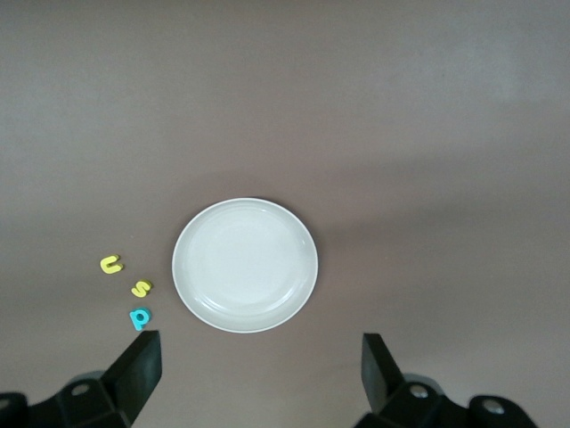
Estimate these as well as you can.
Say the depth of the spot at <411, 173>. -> 48.3 cm.
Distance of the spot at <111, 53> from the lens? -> 41.2 cm.
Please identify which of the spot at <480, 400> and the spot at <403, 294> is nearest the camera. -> The spot at <480, 400>.
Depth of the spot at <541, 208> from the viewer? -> 51.4 cm.
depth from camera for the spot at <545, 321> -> 56.4 cm.
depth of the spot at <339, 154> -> 46.8 cm.
